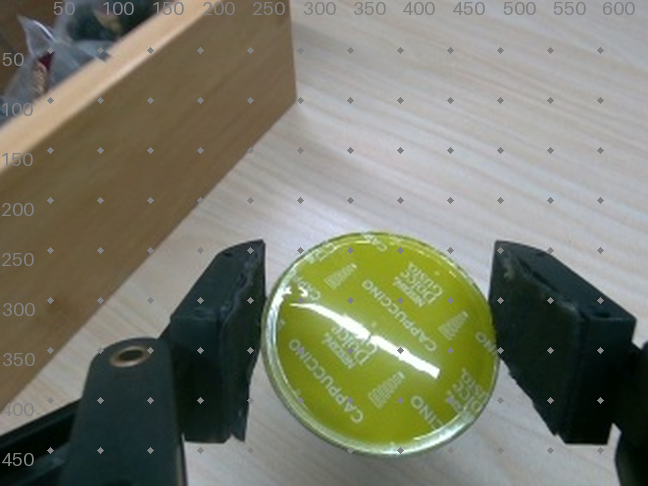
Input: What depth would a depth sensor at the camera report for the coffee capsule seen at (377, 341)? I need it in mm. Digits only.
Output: 81
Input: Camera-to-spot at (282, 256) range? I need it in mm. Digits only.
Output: 186
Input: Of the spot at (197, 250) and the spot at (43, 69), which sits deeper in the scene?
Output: spot at (197, 250)
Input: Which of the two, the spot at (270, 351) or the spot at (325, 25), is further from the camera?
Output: spot at (325, 25)
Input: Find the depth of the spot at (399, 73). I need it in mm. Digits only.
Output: 240
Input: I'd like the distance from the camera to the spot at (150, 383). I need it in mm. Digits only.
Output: 58
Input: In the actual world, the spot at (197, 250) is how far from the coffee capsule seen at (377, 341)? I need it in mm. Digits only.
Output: 124
